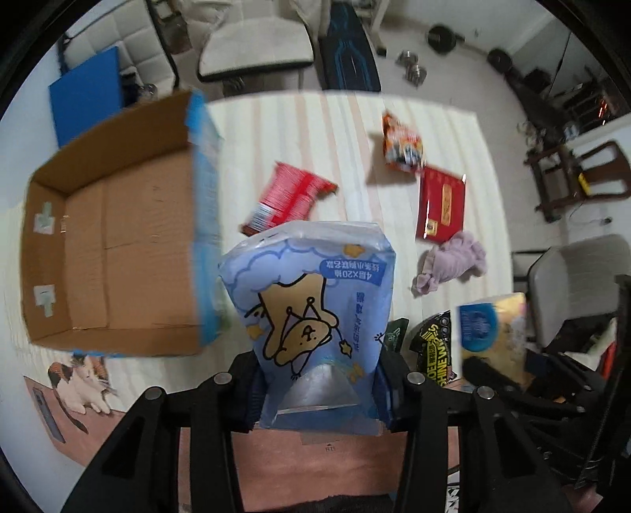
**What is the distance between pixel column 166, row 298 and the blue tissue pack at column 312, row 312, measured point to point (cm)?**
28.4

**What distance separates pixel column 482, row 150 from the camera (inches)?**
13.4

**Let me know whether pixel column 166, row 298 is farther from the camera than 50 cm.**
no

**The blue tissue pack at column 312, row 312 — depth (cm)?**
7.9

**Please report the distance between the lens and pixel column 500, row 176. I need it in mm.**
1138

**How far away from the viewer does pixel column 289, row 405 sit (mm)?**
85

